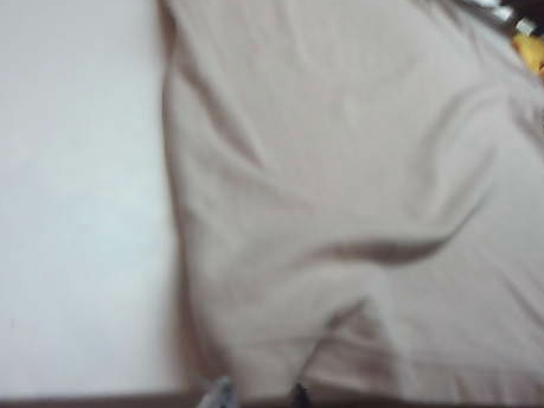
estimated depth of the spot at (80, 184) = 9 in
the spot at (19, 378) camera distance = 7 in
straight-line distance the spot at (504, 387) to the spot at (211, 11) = 12 in
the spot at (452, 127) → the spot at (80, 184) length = 15 in
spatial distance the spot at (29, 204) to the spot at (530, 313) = 13 in
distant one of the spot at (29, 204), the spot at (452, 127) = the spot at (452, 127)
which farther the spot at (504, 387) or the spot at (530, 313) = the spot at (530, 313)
